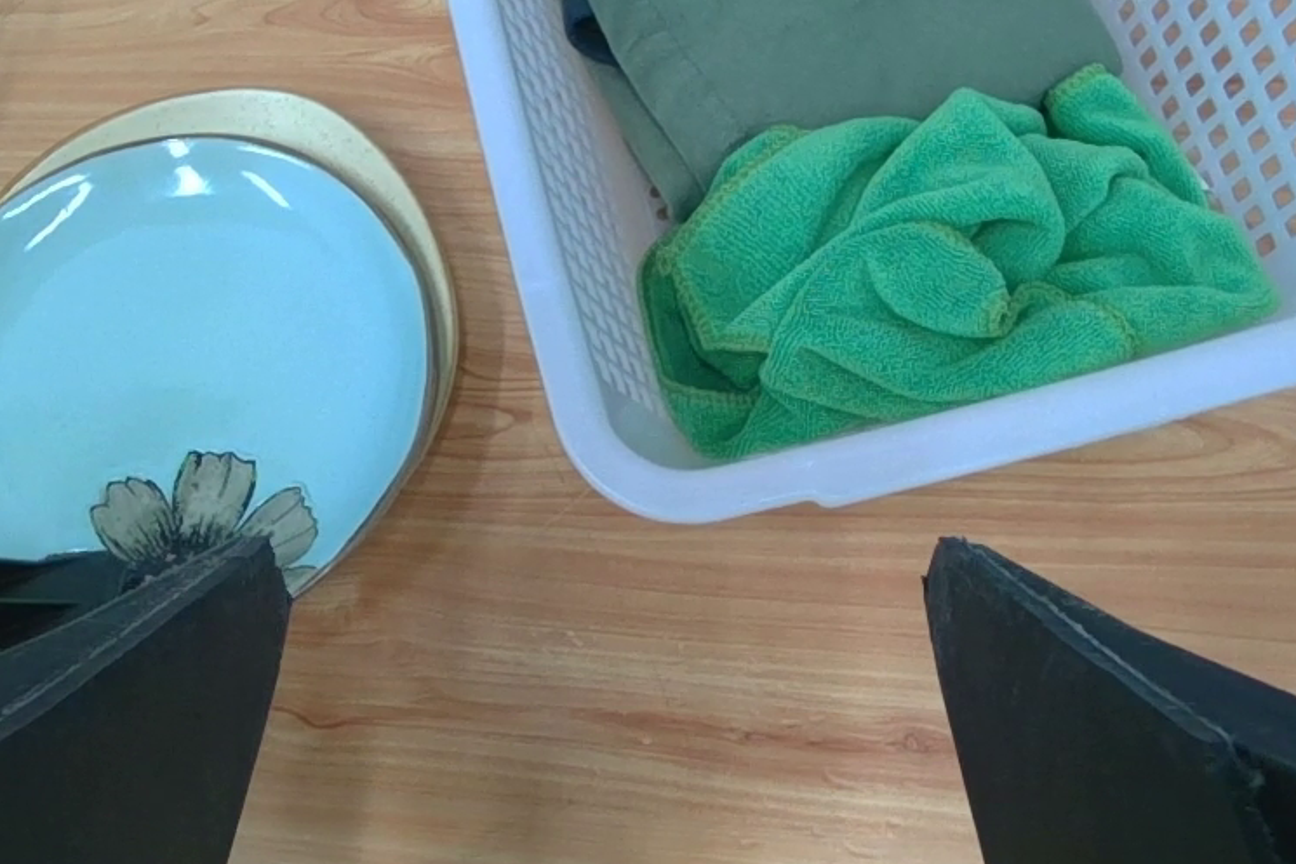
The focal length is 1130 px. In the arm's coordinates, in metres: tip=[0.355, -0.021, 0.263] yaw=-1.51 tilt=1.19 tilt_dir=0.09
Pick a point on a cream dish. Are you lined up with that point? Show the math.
Cream dish: at (385, 181)
Going straight down, the gripper lands at: (668, 706)
Gap right in the image: about -0.102 m
Gap up in the image: about 0.189 m
Image right, in the arm's axes = (cos(yaw), sin(yaw)) = (cos(-1.51), sin(-1.51)) = (0.061, -0.998)
Image up, in the arm's axes = (-sin(yaw), cos(yaw)) = (0.998, 0.061)
Move = gap right * image right + gap up * image up = -0.102 * (0.061, -0.998) + 0.189 * (0.998, 0.061) = (0.182, 0.113) m
Target = tip + move = (0.355, -0.021) + (0.182, 0.113) = (0.537, 0.092) m
Length of the move = sqrt(0.182^2 + 0.113^2) = 0.214 m
Lined up (within 0.02 m)? 0.214 >= 0.02, so no
